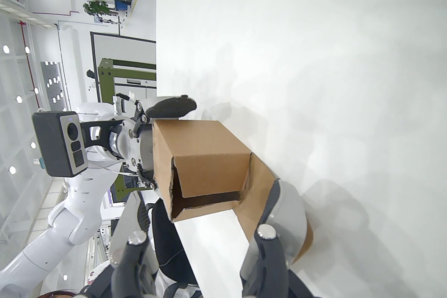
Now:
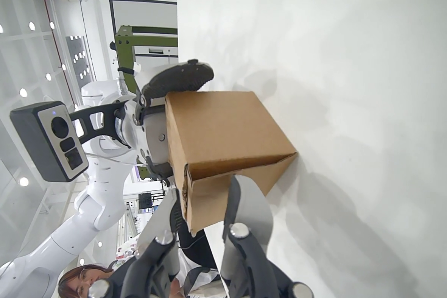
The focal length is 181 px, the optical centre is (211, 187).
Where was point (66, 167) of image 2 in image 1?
[72, 164]
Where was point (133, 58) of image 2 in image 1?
[113, 87]
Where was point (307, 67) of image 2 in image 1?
[244, 100]
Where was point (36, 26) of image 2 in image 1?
[10, 49]
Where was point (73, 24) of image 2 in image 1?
[49, 50]
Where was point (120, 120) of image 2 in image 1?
[116, 133]
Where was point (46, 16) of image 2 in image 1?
[22, 40]
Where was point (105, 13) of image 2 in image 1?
[82, 42]
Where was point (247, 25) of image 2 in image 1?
[210, 71]
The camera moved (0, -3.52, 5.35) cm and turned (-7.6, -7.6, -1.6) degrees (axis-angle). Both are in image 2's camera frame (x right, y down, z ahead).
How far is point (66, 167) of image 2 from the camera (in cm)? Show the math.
Same point in image 1: (72, 164)
Lens distortion: too large to triangulate
Depth ≈ 15.3 cm
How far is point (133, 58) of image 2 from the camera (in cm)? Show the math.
Same point in image 1: (113, 87)
Lens distortion: too large to triangulate
Depth ≈ 62.5 cm
